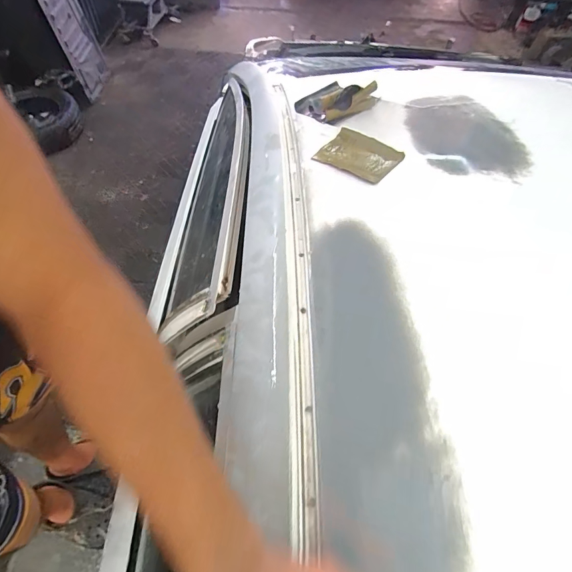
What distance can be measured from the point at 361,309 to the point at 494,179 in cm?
29.5

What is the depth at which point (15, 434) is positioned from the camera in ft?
2.661

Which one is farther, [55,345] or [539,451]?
[539,451]

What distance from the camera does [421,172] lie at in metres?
0.571

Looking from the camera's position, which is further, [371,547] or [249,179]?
[249,179]

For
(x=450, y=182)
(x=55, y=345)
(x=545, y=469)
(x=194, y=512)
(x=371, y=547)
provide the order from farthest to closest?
1. (x=450, y=182)
2. (x=545, y=469)
3. (x=371, y=547)
4. (x=194, y=512)
5. (x=55, y=345)

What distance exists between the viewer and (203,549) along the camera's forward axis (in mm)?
273

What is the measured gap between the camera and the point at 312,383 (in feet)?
1.380

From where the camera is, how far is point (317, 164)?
593mm

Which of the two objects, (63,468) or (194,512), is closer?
(194,512)

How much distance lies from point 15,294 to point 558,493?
0.511 meters

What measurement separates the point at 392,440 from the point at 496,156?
1.550 ft

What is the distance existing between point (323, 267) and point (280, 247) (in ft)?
0.208

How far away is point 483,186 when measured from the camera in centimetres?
55.6

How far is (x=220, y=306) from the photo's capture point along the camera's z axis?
56.2 cm

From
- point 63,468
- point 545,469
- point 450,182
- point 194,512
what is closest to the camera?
point 194,512

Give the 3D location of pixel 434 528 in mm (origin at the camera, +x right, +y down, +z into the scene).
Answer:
(123, 201, 332)

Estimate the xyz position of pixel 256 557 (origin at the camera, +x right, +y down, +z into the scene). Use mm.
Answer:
(-21, 187, 272)

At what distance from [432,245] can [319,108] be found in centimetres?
31.1

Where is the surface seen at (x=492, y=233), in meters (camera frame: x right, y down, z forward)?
(0.308, -0.081, 0.577)

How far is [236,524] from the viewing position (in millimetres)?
272

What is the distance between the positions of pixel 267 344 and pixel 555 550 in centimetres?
34.4

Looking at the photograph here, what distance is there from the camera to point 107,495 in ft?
3.374
